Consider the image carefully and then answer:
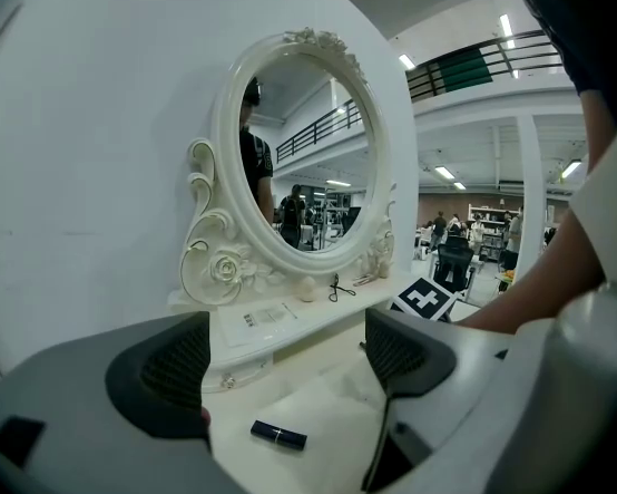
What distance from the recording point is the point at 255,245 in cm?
33.5

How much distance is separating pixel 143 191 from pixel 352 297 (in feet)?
1.765

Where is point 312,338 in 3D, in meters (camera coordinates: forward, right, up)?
(0.400, 0.013, -0.230)

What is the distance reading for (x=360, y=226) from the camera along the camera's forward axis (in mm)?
552

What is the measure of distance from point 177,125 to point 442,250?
327.2cm

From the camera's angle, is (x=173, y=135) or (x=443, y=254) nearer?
(x=173, y=135)

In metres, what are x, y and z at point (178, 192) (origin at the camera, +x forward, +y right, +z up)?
(0.265, -0.256, 0.106)

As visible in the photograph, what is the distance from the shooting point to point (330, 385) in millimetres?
278

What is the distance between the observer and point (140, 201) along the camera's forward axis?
22.5 cm

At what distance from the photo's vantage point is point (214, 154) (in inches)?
9.70

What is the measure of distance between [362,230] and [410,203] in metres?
0.437

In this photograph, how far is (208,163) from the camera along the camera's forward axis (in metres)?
0.250

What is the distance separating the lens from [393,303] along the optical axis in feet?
0.734

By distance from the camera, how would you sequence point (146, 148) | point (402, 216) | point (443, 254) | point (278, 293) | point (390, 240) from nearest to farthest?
point (146, 148), point (278, 293), point (390, 240), point (402, 216), point (443, 254)

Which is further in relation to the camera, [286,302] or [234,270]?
[286,302]

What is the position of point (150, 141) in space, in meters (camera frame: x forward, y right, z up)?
(0.204, -0.302, 0.202)

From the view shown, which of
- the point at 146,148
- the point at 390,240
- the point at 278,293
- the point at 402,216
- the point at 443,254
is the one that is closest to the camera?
the point at 146,148

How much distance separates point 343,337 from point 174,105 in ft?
2.168

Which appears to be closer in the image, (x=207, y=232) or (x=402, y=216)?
(x=207, y=232)

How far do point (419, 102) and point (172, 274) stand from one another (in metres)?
3.704

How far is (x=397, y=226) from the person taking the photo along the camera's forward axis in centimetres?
70.1

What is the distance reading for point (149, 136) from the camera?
20.0cm

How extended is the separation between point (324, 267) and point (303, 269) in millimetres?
66
